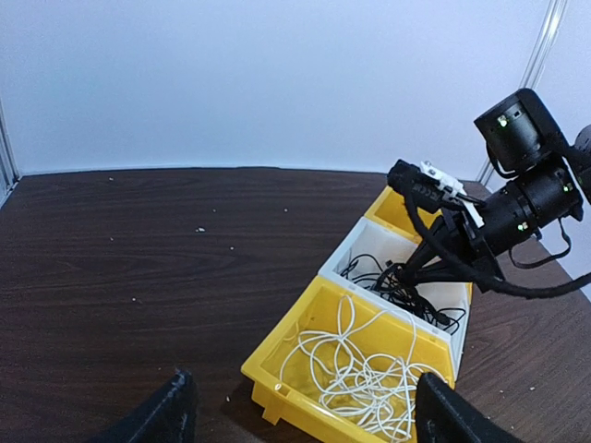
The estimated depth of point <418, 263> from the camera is 305 mm.
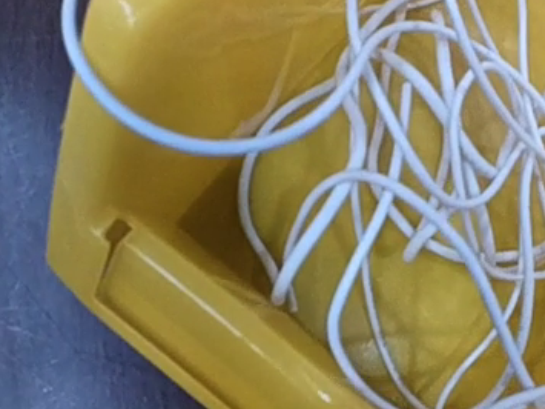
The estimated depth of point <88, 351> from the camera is 126 mm.
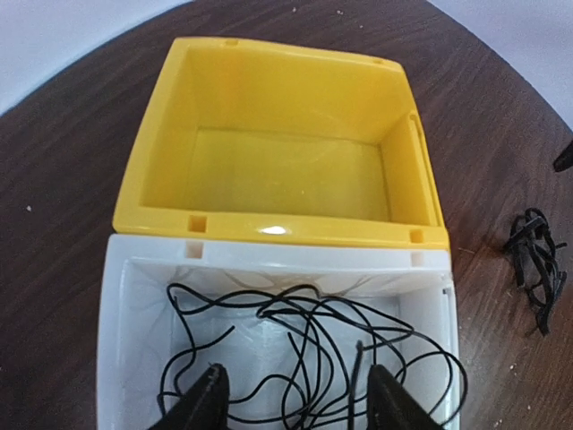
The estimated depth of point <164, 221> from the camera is 106 mm.
